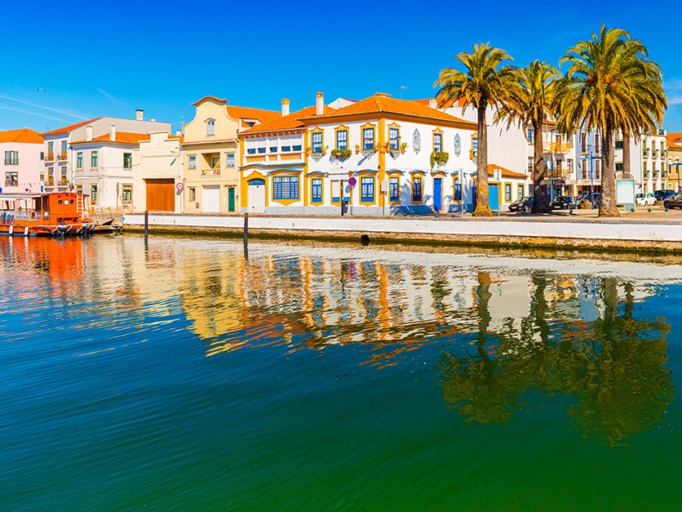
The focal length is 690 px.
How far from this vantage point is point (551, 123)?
7599 centimetres

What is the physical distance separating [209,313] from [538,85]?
4193 cm

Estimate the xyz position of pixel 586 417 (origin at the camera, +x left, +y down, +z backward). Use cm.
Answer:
(-363, 239, -1005)

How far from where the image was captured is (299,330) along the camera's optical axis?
56.6 feet

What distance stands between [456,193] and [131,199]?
39.4 meters

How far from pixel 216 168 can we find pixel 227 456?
63864 mm

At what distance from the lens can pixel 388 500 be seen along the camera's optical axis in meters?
7.65

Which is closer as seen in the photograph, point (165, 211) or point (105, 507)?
point (105, 507)

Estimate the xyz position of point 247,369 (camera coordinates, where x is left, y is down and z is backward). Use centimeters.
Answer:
(176, 215, -1319)

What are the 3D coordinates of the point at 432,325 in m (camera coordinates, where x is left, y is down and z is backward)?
(-2.35, 1.77, -17.59)

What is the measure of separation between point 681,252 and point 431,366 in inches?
996

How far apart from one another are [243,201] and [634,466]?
60.1m

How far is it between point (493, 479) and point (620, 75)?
135 ft

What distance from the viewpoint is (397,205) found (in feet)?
183

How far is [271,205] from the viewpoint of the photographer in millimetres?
63928

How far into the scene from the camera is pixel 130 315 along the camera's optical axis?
19.8 meters

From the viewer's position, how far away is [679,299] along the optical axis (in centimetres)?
2083

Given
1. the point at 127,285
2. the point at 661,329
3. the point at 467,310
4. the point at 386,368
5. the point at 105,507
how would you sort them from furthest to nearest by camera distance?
the point at 127,285 → the point at 467,310 → the point at 661,329 → the point at 386,368 → the point at 105,507

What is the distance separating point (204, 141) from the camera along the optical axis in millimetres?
70458

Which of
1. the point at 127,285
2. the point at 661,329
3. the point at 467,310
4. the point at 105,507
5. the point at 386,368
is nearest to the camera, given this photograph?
the point at 105,507

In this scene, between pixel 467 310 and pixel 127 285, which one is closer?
pixel 467 310

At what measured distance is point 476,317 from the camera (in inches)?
734

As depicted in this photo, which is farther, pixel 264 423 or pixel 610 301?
pixel 610 301
